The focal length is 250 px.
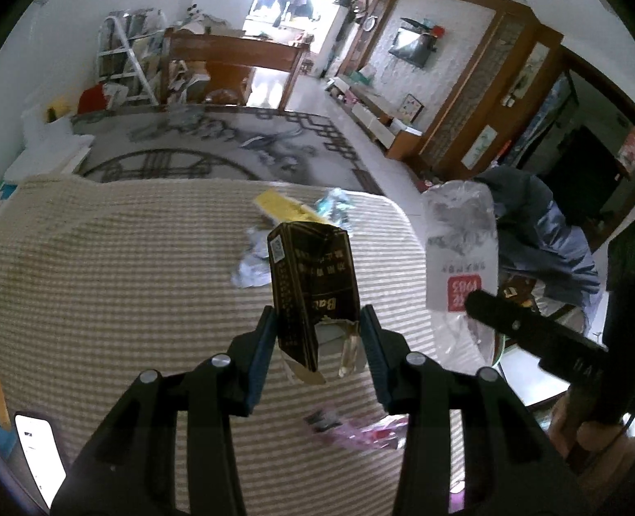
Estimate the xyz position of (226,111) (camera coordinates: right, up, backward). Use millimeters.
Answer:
(-232, 365, -525)

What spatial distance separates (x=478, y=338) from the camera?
140 mm

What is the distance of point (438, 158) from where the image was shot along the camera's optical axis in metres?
2.19

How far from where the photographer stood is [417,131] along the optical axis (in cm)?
230.4

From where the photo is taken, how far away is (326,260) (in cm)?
13.3

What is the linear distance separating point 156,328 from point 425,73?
3245 mm

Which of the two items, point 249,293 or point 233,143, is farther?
point 233,143

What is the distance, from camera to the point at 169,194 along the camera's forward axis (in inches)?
12.54

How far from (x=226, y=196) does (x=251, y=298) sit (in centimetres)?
16.9

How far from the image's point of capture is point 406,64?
2329 millimetres

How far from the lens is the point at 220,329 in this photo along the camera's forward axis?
243 mm

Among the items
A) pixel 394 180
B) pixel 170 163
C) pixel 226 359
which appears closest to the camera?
pixel 226 359

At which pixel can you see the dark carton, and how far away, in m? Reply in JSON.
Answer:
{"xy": [313, 287], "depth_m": 0.123}

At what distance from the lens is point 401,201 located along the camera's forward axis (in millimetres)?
2015

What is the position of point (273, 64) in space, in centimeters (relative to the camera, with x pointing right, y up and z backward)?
(-12.5, 53.5, -53.9)

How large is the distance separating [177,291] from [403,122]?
279.9 cm

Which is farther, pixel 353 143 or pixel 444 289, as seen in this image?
pixel 353 143

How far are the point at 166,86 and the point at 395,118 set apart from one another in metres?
2.50
